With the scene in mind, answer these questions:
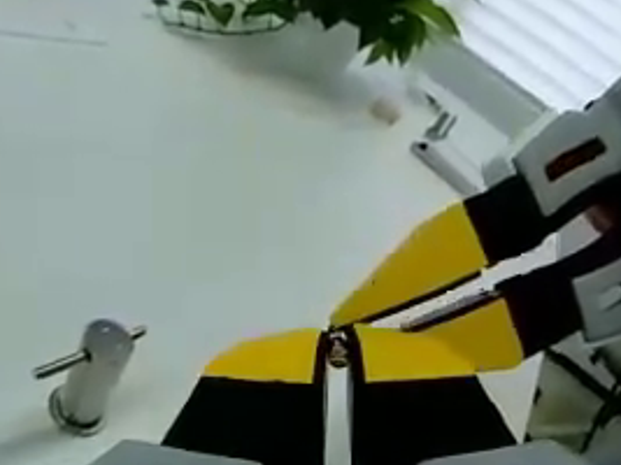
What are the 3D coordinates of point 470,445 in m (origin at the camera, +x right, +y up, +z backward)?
(0.025, -0.035, -0.071)

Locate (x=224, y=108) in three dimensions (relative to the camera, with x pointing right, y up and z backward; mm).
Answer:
(-100, 141, -548)

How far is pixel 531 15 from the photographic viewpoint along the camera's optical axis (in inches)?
79.82

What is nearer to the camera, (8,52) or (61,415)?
(61,415)

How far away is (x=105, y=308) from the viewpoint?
257mm

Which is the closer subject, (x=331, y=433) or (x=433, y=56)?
(x=331, y=433)

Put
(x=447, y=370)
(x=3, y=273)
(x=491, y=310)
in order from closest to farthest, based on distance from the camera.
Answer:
(x=447, y=370)
(x=491, y=310)
(x=3, y=273)

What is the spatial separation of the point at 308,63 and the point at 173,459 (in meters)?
0.810

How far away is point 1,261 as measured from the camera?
23.1 cm

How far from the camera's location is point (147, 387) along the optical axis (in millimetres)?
235

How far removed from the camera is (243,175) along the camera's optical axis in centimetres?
45.7

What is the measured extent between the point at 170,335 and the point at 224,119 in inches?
12.44

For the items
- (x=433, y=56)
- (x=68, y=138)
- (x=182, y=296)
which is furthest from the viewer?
(x=433, y=56)

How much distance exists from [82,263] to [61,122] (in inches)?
5.78

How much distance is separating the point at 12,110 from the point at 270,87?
0.435 metres

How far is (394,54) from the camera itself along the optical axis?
3.148 ft

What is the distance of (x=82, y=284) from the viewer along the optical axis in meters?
0.258

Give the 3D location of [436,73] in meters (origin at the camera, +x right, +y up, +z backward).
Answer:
(0.632, 0.780, -2.307)

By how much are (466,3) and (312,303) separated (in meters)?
2.291

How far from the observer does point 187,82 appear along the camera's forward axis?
0.545m

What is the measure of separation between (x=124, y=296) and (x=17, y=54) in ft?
0.887

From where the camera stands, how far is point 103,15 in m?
0.551

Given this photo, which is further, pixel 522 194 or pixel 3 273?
pixel 3 273
